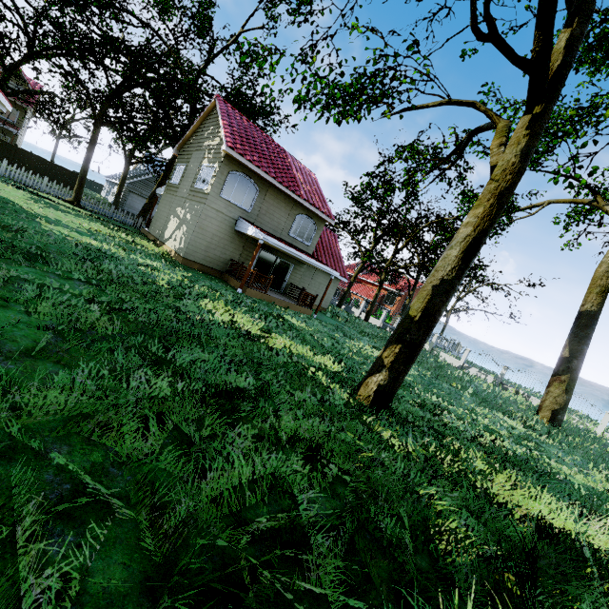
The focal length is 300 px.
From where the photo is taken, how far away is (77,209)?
19.1 metres

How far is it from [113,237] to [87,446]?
14710mm

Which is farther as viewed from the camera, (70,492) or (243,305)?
(243,305)

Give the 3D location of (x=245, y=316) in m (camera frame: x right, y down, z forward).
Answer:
(-1.93, 0.39, 10.03)

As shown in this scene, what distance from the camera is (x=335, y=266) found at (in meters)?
24.5

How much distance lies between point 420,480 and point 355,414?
1.66m

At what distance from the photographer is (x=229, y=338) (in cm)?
707

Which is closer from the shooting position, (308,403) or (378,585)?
(378,585)

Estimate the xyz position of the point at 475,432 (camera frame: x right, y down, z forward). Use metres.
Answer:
(4.75, 3.56, 8.48)

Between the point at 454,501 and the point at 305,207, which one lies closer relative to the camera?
the point at 454,501

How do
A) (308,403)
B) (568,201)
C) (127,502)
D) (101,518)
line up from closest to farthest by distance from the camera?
(101,518)
(127,502)
(308,403)
(568,201)

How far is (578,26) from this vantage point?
6.93 metres

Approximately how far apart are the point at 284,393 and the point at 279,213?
1501 cm

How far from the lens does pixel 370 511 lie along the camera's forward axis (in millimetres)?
3449

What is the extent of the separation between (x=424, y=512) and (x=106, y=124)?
2583 cm

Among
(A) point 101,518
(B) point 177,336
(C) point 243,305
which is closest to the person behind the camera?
(A) point 101,518

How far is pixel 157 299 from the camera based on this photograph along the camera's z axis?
24.9ft

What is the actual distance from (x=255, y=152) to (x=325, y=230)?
10.7m

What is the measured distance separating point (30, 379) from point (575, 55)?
11.8 meters

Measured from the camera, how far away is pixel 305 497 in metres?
3.08

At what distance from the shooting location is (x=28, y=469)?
222 centimetres

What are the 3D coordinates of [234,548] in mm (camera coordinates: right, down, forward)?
(-534, 1865, 2326)

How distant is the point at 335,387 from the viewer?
21.6ft
